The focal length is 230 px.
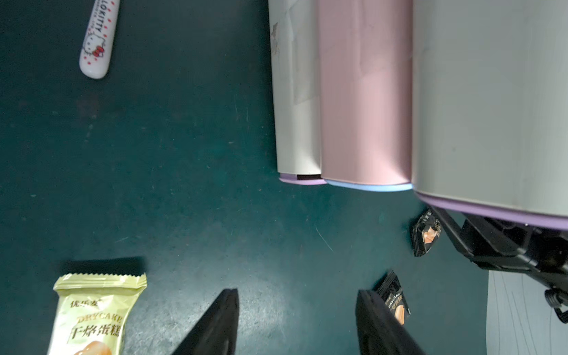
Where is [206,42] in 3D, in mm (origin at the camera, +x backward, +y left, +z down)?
(-216, 70, -116)

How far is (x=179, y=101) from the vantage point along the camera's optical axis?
208 millimetres

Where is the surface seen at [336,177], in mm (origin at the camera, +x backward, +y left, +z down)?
(-159, -37, 0)

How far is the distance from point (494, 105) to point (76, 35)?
262mm

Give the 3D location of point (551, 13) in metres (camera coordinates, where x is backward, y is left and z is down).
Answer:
(-0.076, -0.096, -0.055)

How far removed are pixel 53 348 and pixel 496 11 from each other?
0.305 meters

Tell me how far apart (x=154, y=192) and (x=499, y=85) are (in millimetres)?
231

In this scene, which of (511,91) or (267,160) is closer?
(511,91)

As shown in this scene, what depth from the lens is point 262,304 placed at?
0.248 m

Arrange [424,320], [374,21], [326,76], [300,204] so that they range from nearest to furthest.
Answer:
[374,21] < [326,76] < [300,204] < [424,320]

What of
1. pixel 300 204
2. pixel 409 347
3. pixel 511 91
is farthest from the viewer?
pixel 300 204

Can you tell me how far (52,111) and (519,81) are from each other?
269 mm

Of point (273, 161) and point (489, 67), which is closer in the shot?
point (489, 67)

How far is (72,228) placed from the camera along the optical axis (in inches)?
7.05

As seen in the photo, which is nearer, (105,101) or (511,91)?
(511,91)

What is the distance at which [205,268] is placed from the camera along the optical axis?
0.723 ft

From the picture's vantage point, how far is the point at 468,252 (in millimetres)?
182

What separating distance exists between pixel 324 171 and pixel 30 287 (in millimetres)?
216

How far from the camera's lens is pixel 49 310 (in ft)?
0.574

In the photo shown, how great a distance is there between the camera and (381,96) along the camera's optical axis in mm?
132

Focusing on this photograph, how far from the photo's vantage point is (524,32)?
81 mm

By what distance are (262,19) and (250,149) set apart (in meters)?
0.126

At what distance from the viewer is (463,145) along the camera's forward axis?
0.328ft
